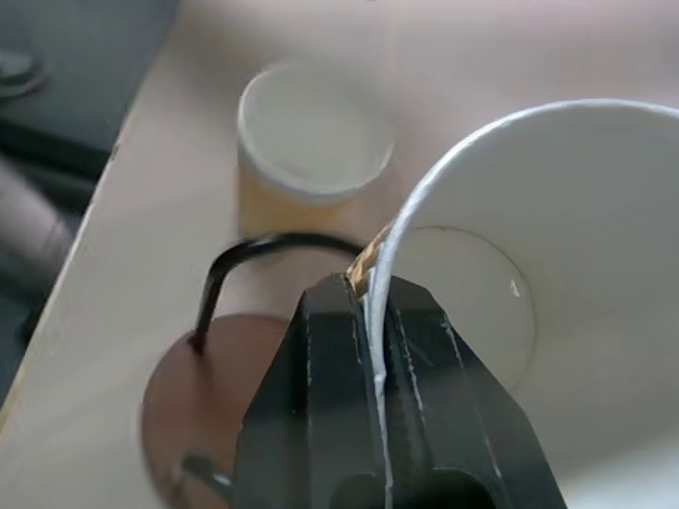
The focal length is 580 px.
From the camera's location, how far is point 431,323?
7.2 centimetres

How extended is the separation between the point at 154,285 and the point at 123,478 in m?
0.094

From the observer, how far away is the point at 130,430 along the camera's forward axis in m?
0.266

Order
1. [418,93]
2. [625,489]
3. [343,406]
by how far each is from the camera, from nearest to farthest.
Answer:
[343,406] → [625,489] → [418,93]

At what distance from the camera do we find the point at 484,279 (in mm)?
152

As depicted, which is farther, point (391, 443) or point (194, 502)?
point (194, 502)

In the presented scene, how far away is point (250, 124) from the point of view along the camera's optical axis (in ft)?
0.851

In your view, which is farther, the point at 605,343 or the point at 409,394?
the point at 605,343

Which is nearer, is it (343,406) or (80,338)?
(343,406)

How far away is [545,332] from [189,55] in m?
0.299

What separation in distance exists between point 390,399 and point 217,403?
0.742 feet

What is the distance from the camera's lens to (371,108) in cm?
27.5

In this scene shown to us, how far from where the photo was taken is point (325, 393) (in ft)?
0.205

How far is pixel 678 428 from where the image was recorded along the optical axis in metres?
0.118

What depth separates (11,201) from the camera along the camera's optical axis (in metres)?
0.442

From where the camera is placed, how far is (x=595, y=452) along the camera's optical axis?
0.127m

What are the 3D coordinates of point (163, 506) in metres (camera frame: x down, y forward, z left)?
(0.113, 0.256, 0.079)

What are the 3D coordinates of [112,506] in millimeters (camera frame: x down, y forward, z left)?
(111, 252, 100)

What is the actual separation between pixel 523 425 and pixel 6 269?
0.483m

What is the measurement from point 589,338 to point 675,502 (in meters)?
0.036

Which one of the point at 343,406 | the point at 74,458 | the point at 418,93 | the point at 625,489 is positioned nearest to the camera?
the point at 343,406

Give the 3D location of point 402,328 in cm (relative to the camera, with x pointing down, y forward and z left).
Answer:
(0.9, 7.1, -0.7)

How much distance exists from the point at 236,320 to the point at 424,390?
0.791 feet
